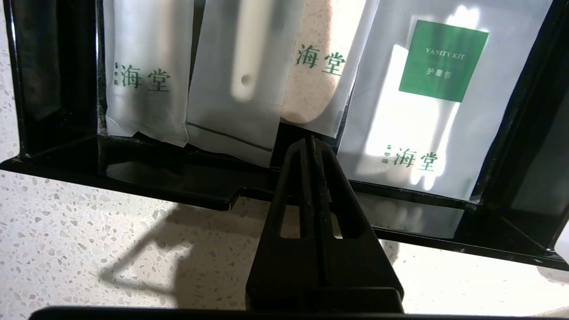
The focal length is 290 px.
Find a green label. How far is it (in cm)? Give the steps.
Pixel: (447, 46)
Edge pixels: (408, 53), (473, 69)
Apparent size = sqrt((473 - 408)^2 + (69 - 53)^2) = 67 px
Actual size ≈ 2.8 cm
Distance = focal length * actual size / apparent size = 290 * 2.8 / 67 = 12.1 cm
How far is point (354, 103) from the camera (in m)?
0.13
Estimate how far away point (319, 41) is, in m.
0.12
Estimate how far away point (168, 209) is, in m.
0.17
